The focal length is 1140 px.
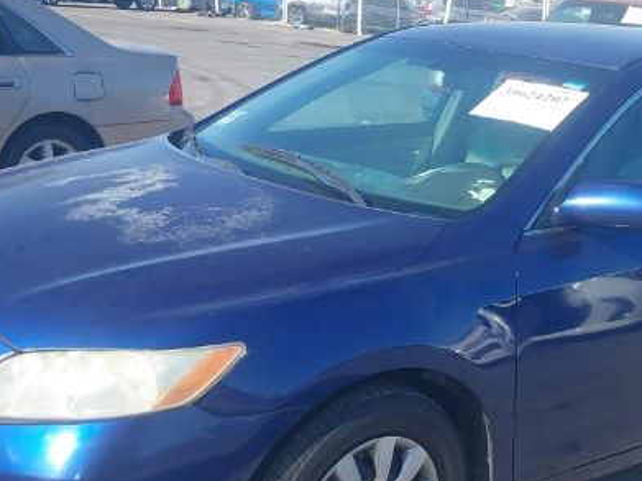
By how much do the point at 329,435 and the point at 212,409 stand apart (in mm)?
326

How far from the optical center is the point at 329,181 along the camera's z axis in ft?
11.9

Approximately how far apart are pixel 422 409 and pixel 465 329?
0.25m

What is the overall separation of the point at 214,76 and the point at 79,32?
9778mm

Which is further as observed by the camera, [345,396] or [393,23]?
[393,23]

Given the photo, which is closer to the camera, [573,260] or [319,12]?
[573,260]

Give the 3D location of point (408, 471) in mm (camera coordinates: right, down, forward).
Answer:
(235, 629, 3059)

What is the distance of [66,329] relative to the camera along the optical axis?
275 centimetres

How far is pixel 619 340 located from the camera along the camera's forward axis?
3.45 metres

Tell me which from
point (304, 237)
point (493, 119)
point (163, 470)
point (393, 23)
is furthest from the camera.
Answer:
point (393, 23)

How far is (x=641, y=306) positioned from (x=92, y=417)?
1.75m

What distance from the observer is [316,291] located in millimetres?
2911

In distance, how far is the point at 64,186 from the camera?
376 cm

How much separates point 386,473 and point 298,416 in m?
0.38

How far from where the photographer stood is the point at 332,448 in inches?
113

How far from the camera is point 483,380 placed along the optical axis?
3129 mm

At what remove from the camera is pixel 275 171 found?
3.82 m

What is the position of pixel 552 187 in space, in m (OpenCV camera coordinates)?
(0.70, -0.16, 3.42)

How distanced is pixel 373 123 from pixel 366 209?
93 cm

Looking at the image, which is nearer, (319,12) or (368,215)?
(368,215)

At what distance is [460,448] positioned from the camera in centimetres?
316

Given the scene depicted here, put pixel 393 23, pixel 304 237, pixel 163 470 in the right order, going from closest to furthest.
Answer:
pixel 163 470
pixel 304 237
pixel 393 23

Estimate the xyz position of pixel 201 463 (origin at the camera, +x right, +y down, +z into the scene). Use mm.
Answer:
(-278, 523, 2679)
